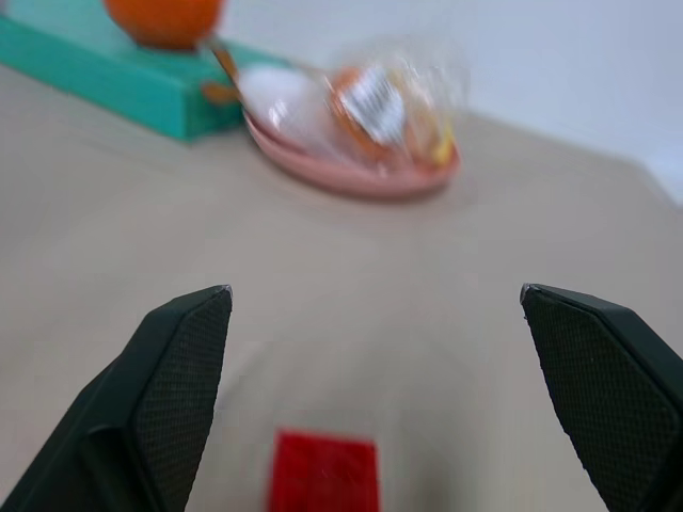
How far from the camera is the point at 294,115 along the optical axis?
11.98 inches

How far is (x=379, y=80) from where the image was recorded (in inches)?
12.06

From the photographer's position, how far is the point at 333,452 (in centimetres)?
12.1

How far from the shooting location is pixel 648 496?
63 millimetres

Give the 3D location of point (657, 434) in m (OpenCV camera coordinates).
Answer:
(0.047, 0.026, 0.060)

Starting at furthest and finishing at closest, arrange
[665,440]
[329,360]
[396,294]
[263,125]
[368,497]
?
1. [263,125]
2. [396,294]
3. [329,360]
4. [368,497]
5. [665,440]

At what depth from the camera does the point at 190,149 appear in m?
0.318

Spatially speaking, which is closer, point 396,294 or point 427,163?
point 396,294

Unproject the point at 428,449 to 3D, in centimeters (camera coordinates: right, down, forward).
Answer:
(3.3, 7.0, 15.0)

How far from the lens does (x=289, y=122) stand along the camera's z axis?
30.4 cm

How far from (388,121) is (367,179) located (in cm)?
4.6

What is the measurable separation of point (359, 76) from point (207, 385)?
27.3 centimetres

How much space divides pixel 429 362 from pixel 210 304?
0.127 m

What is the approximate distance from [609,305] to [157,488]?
0.276ft

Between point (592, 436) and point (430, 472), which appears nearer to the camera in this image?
point (592, 436)

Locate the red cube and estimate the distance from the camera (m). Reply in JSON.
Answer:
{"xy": [323, 475], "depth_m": 0.117}

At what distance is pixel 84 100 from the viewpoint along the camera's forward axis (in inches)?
13.90

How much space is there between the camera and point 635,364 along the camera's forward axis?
6.5cm
